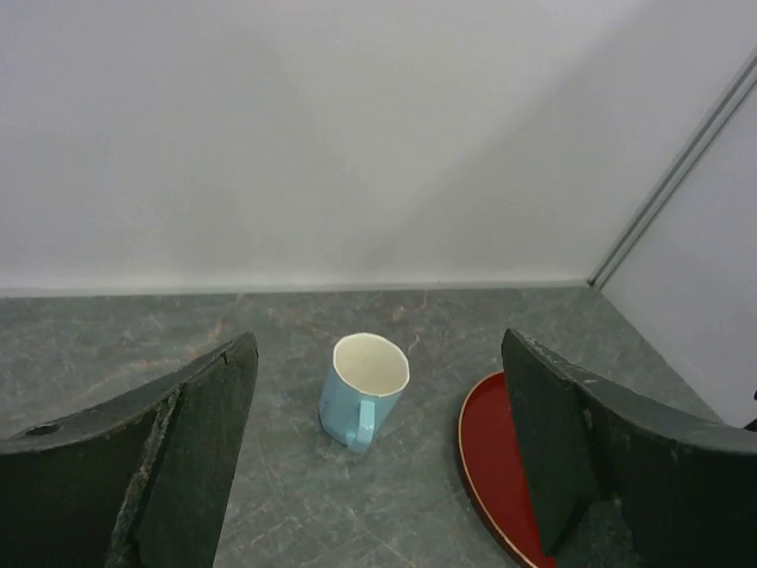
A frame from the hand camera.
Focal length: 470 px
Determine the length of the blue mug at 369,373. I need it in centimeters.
It measures roughly 12.1 centimeters.
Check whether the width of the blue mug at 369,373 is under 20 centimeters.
yes
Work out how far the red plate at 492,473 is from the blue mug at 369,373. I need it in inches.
Approximately 7.5 inches.
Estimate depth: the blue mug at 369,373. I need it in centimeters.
52.3 centimeters.
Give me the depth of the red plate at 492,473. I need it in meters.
The camera is 0.546 meters from the red plate at 492,473.
